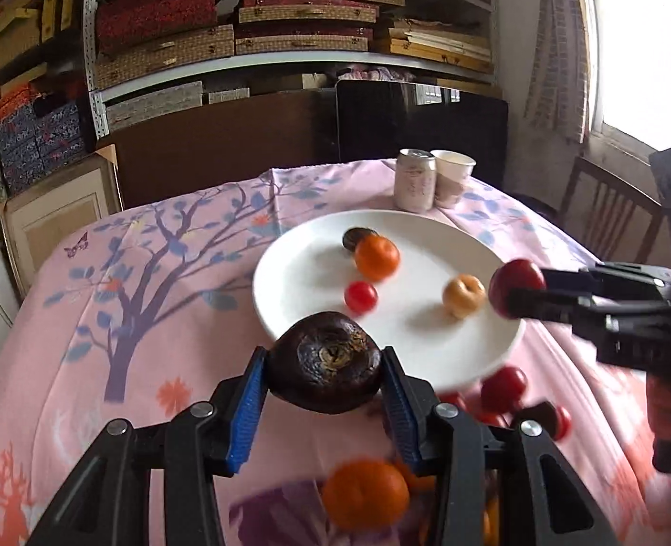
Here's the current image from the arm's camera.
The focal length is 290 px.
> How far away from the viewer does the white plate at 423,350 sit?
0.227 m.
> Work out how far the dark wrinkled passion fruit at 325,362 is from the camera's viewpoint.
0.102 m.
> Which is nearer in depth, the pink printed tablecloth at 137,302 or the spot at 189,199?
The pink printed tablecloth at 137,302.
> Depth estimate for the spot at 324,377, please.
0.098 m.
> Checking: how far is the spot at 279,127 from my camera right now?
1.004 m.
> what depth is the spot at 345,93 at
0.940 m.
